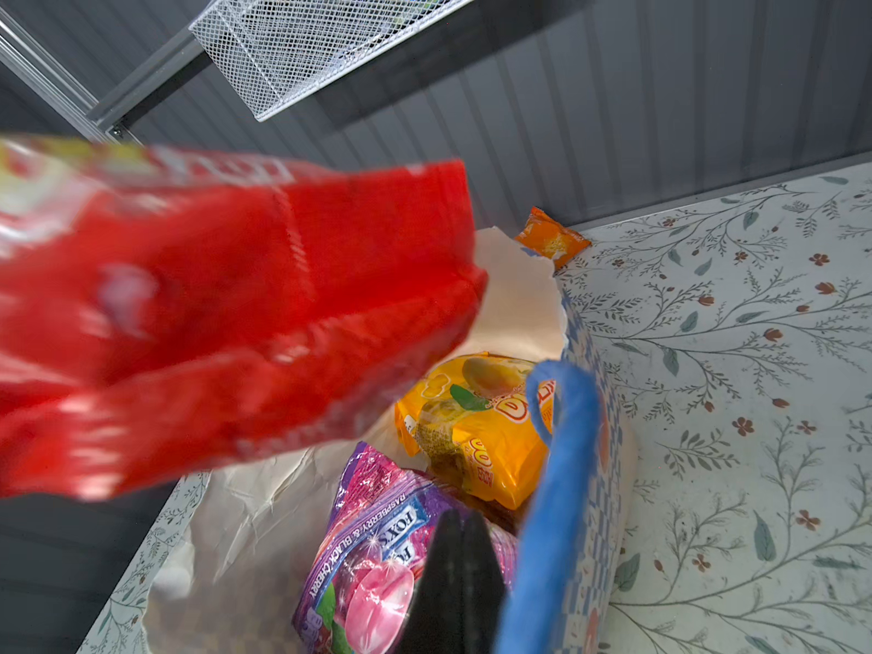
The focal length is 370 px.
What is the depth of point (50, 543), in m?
0.575
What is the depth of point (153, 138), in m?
0.695
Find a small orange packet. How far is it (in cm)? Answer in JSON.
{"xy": [551, 238], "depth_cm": 58.1}
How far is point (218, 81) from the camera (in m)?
0.587
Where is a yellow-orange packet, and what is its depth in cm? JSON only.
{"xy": [480, 433], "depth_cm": 26.1}
